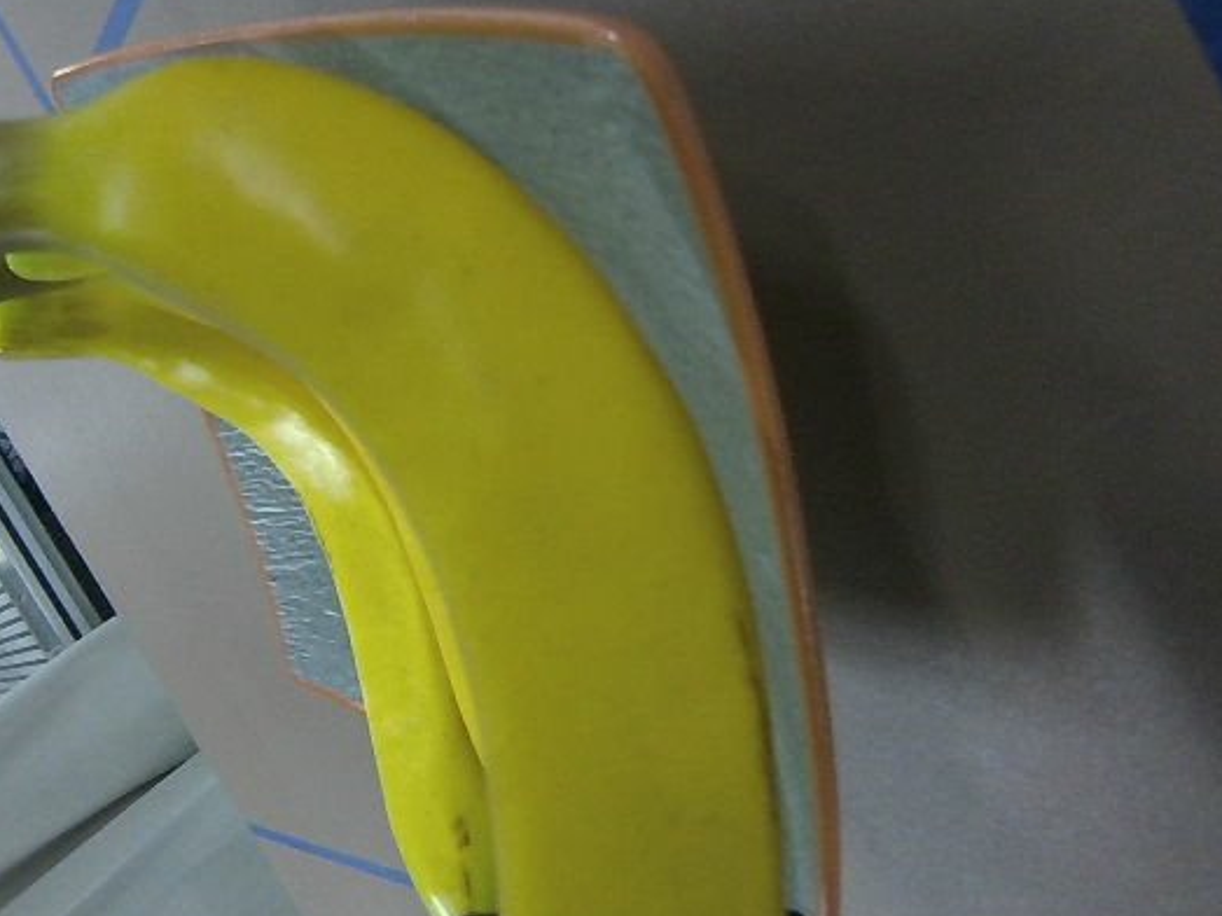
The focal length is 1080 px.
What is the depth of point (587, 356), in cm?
13.3
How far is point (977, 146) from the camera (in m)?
0.183
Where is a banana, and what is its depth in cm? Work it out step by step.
Location: (372, 258)
Endpoints: (101, 100), (781, 864)
Span in the image = √((781 − 101)² + (864 − 100)²) = 1023 px
True span ≈ 13.7 cm
Distance = focal length × true span / span in the image = 1080 × 13.7 / 1023 = 14.5 cm
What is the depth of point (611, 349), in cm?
13.4
